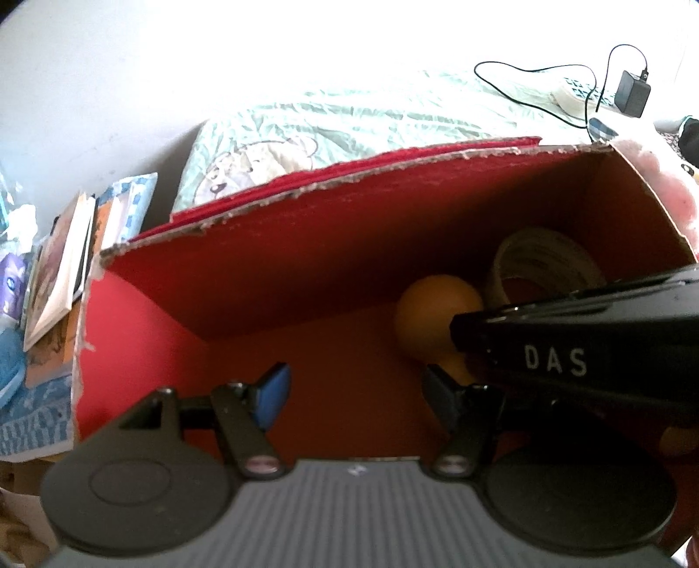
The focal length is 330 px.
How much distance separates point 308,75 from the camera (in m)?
0.418

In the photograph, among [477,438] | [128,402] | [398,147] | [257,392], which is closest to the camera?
[477,438]

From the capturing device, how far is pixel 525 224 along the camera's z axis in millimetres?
184

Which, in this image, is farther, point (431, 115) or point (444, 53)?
point (444, 53)

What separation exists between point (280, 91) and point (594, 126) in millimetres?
436

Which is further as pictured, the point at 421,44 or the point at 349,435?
the point at 421,44

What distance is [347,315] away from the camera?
0.239m

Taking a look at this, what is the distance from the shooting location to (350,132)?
0.358 metres

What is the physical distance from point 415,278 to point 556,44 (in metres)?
0.576

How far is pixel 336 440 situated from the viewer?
0.198 meters

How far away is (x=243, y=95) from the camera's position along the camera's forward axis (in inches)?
16.50

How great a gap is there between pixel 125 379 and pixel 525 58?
2.256 feet

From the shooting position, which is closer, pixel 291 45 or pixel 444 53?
pixel 291 45

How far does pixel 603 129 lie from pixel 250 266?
12.98 inches

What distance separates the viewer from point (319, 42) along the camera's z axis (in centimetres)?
37.3

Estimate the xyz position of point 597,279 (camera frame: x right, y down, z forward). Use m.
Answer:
(0.154, -0.007, 0.170)

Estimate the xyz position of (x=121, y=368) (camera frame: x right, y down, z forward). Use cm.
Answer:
(-12.1, 3.9, 12.9)

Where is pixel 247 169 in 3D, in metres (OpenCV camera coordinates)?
(-0.132, -0.141, 0.345)

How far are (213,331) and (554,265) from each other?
0.816 feet

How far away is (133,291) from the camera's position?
154mm

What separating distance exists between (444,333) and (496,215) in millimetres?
74

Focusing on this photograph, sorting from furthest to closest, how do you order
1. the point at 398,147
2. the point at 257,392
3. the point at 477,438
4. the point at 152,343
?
the point at 398,147 → the point at 152,343 → the point at 257,392 → the point at 477,438

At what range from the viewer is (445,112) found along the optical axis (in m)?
0.365
